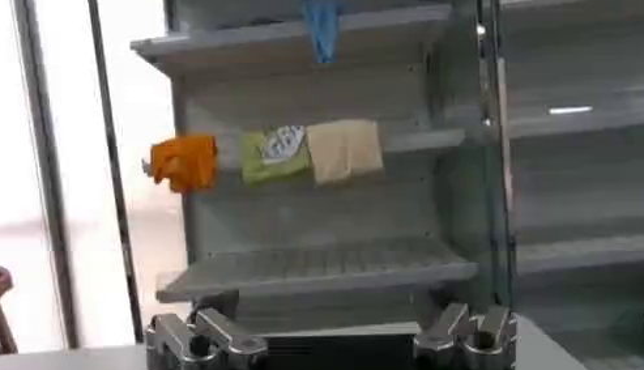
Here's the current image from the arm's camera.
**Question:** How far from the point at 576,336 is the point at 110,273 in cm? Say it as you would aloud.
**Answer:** One hundred eighty-seven centimetres.

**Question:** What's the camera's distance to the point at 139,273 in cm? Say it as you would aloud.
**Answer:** One hundred eighty-three centimetres.

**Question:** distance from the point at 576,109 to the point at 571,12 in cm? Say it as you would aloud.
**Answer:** Thirty-nine centimetres.

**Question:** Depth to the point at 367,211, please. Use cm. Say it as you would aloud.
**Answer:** One hundred fifty-six centimetres.

